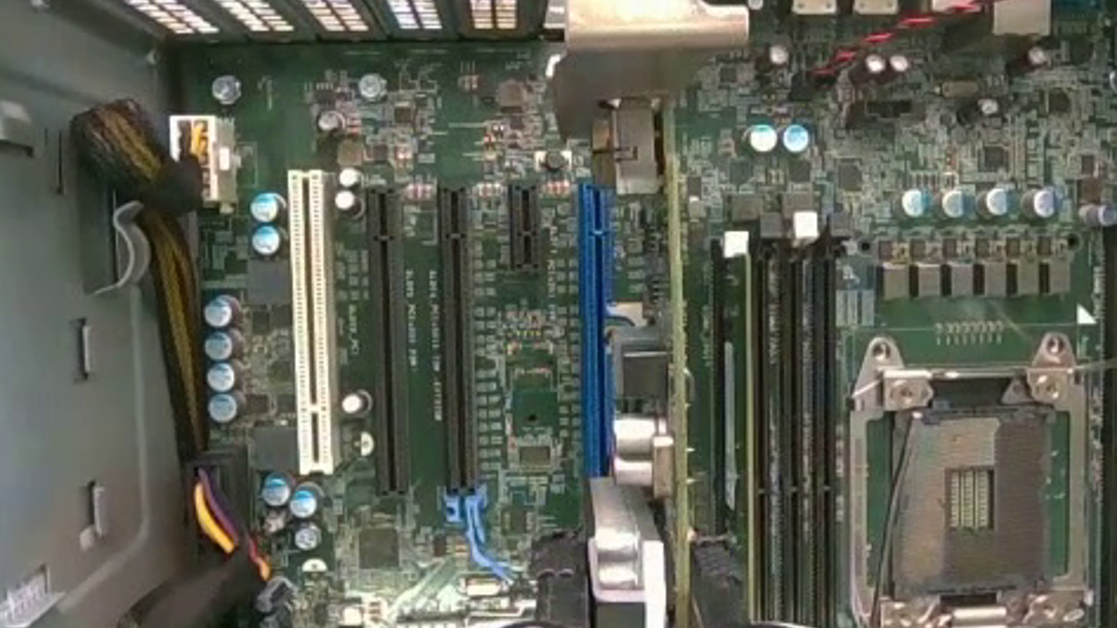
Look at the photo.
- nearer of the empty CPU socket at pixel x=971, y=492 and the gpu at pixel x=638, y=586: the gpu
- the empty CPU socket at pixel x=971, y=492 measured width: 0.08 m
